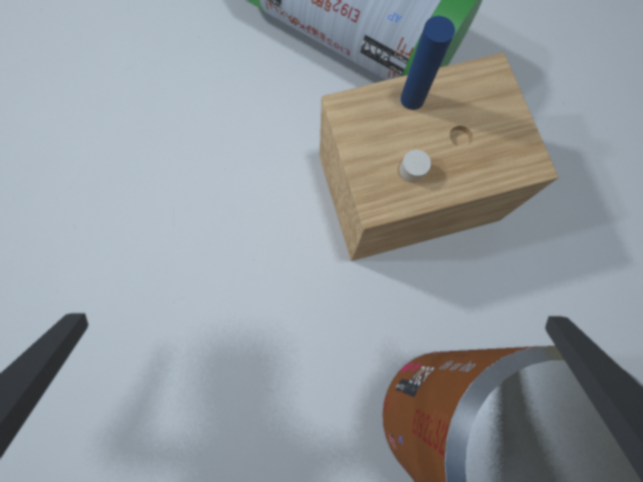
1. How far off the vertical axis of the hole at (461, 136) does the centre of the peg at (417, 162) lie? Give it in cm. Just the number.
2.8
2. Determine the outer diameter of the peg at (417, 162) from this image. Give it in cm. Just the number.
1.2
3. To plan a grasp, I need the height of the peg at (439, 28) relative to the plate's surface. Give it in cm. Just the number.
4.6
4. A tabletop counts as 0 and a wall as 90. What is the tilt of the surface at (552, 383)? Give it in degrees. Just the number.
0
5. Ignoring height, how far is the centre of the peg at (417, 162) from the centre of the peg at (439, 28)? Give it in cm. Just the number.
3.5
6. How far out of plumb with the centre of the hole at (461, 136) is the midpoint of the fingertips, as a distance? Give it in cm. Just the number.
10.9
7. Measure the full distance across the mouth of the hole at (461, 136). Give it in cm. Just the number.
1.1
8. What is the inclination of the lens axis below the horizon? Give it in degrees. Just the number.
76
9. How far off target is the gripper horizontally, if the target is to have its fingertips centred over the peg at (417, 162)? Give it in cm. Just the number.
8.3
